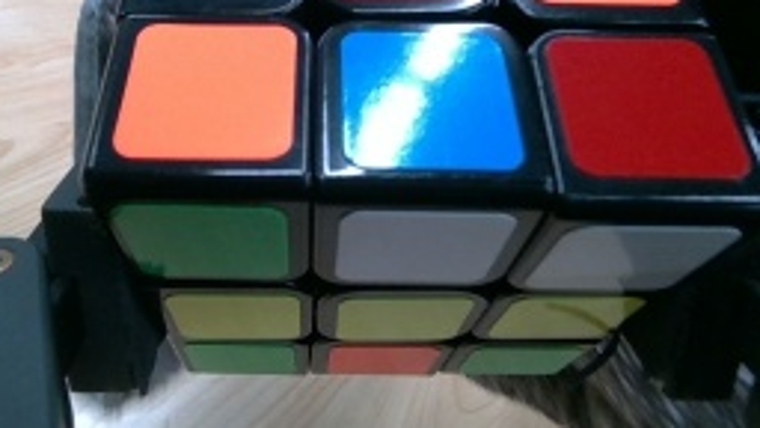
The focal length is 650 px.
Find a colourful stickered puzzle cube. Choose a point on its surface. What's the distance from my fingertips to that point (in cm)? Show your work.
Where the fingertips would meet: at (366, 167), depth ≈ 11.2 cm
Colourful stickered puzzle cube: at (426, 153), depth ≈ 6.3 cm
Ahead = object depth - fingertip depth = 6.3 - 11.2 = -4.9 cm
Right of the fingertips ≈ 0.1 cm
Down from the fingertips ≈ -0.4 cm
Distance = √(ahead² + right² + down²) = √((-4.9)² + 0.1² + (-0.4)²) = 4.9 cm
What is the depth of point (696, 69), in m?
0.07
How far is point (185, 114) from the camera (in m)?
0.07
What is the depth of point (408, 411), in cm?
25.7
